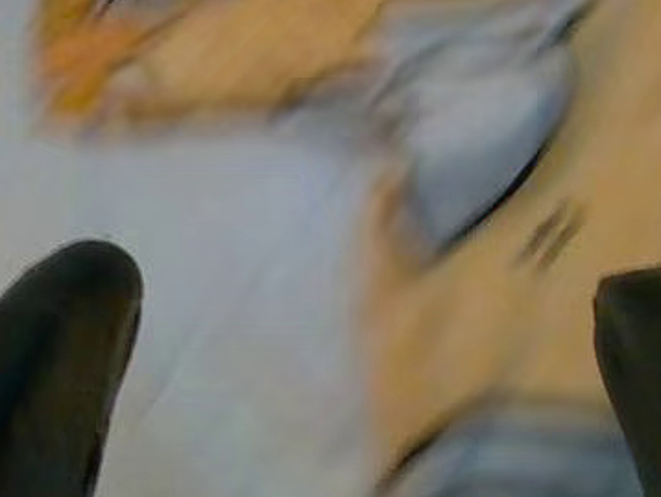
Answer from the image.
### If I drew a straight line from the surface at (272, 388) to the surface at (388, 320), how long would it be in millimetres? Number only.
56

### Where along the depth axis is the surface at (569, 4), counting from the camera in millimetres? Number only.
353

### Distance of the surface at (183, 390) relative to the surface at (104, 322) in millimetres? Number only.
232

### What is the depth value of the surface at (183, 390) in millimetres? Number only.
315

